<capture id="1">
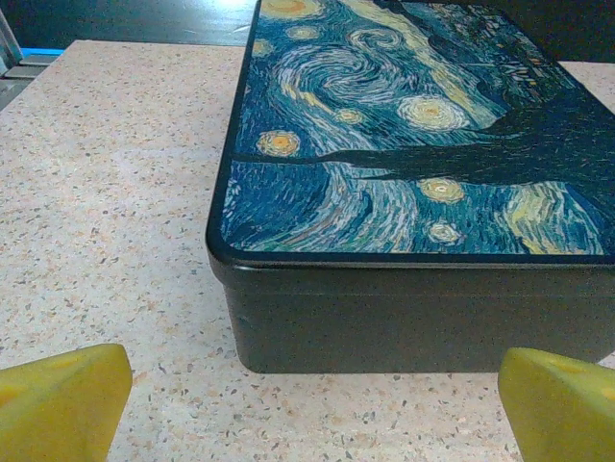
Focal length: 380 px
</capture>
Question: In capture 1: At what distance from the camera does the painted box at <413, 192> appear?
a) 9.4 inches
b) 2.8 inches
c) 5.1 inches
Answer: c

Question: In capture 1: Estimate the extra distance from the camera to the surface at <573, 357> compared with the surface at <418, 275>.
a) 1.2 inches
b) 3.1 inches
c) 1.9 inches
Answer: c

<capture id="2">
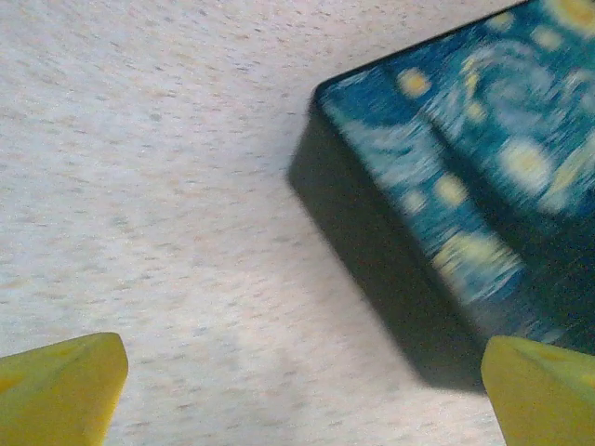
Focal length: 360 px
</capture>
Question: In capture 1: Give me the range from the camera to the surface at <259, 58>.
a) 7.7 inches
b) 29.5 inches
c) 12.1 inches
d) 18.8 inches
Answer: a

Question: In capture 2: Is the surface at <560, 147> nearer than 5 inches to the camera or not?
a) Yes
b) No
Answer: b

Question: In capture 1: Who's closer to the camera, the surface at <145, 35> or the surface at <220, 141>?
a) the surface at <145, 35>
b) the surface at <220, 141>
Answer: b

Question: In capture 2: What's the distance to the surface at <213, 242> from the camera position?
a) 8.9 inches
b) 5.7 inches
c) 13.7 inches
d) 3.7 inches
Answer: a

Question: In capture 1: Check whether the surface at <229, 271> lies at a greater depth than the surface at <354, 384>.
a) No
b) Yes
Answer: a

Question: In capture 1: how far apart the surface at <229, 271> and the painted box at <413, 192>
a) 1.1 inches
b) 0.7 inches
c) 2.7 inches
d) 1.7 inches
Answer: c

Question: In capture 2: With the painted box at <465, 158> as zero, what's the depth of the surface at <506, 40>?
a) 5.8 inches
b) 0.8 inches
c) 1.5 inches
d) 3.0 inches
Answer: c

